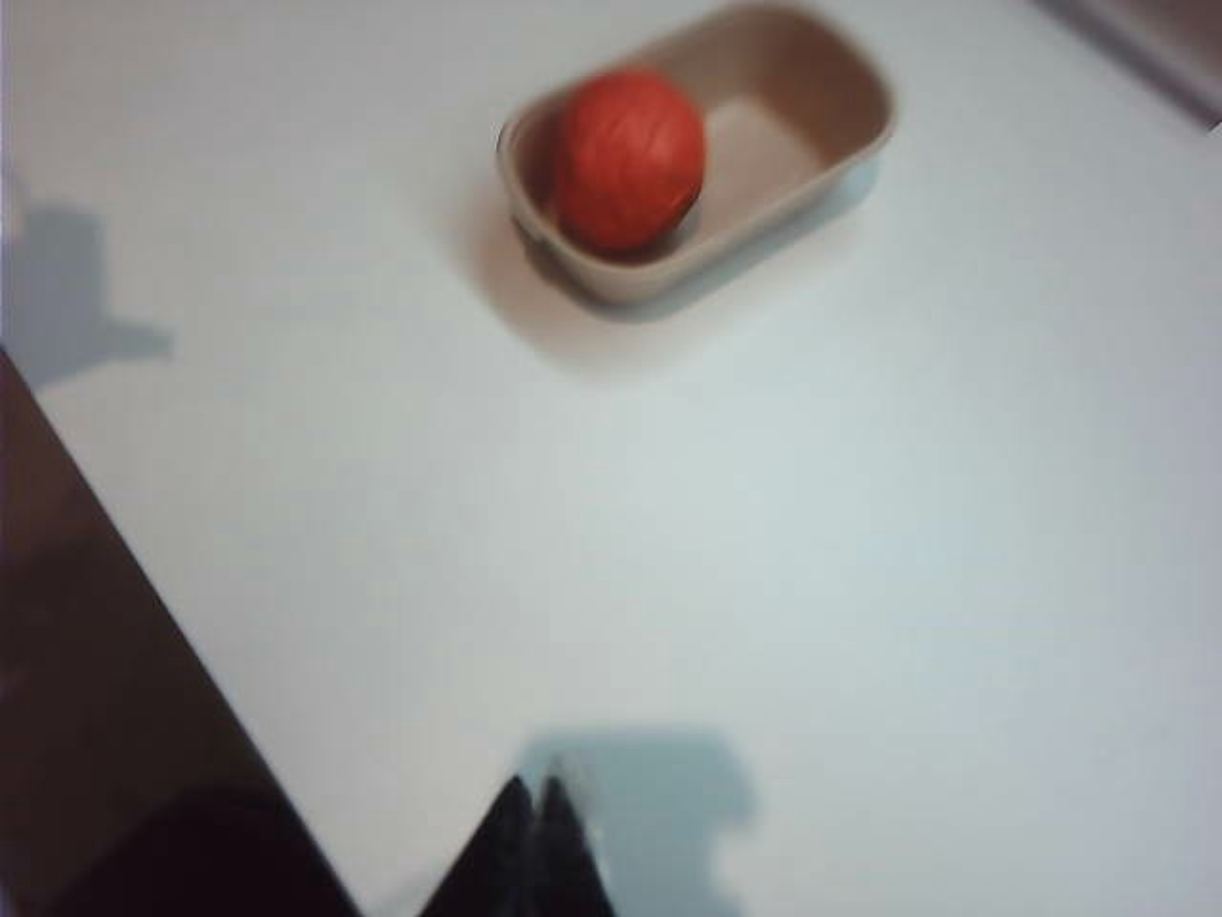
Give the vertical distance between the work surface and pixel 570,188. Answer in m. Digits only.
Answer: 0.05
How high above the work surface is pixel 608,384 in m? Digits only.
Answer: 0.00
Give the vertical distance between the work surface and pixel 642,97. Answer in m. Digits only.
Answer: 0.08
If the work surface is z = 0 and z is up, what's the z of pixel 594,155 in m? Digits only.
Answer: 0.07
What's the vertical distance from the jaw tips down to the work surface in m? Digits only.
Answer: 0.25
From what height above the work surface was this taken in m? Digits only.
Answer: 0.36
